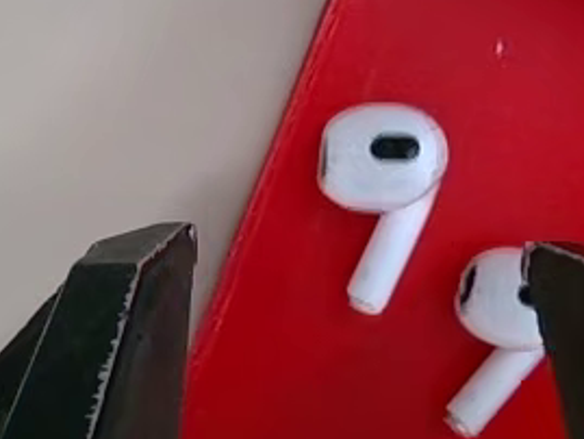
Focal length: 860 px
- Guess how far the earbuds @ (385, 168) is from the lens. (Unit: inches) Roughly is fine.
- ~4 in.
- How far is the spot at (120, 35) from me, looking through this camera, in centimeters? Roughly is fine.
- ~12 cm.
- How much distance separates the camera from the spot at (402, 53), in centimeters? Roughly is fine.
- ~12 cm.
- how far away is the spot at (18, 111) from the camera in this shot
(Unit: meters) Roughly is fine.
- ~0.12 m.
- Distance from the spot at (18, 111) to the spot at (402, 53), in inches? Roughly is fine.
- ~2 in.
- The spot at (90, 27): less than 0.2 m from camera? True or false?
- True.
